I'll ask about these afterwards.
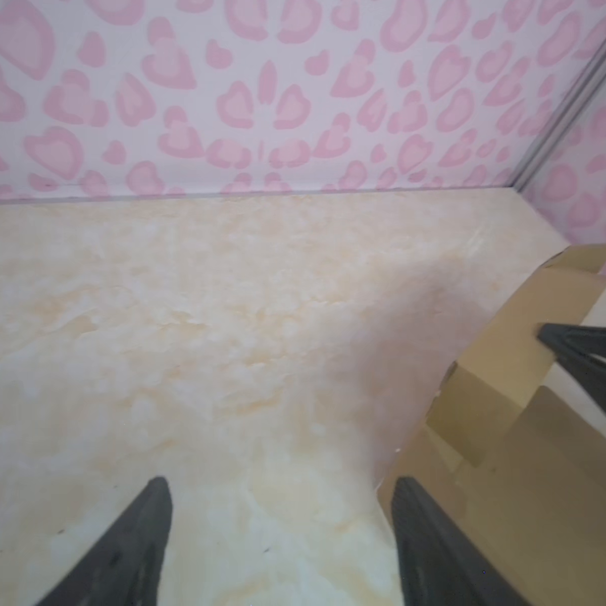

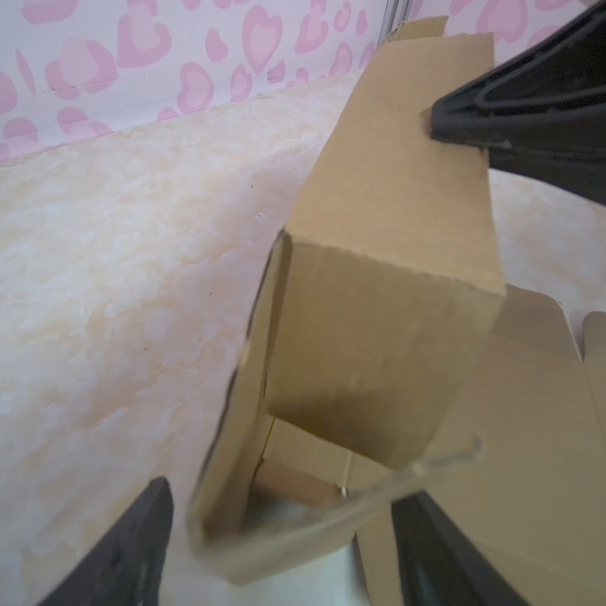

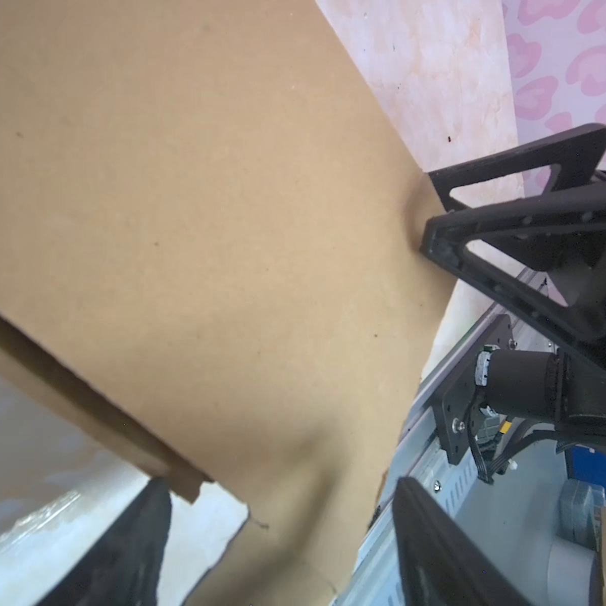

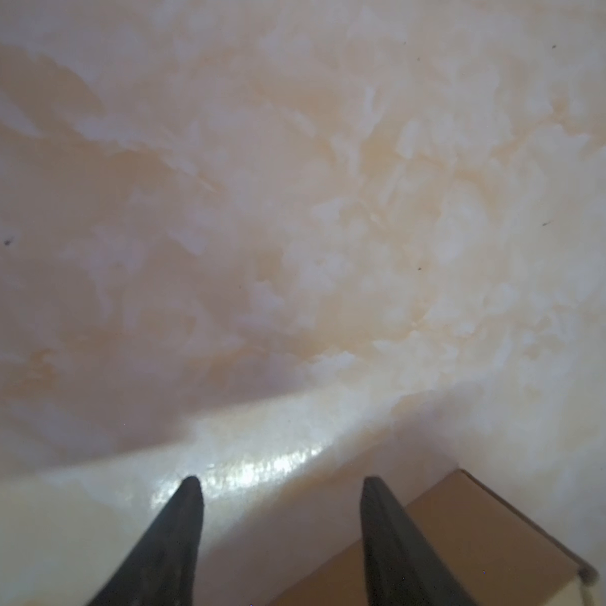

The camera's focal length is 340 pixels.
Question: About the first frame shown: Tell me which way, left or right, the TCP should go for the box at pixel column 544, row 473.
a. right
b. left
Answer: a. right

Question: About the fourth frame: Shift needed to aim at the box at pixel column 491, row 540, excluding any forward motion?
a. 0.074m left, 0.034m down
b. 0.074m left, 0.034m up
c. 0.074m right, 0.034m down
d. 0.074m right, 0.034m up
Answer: c. 0.074m right, 0.034m down

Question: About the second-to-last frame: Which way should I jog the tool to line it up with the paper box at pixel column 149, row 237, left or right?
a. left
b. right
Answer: a. left

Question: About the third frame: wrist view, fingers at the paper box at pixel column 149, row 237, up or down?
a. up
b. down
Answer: a. up

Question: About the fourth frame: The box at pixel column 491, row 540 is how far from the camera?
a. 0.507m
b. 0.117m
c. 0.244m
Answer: b. 0.117m

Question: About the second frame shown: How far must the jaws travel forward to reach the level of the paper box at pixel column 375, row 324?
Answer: 0.006m

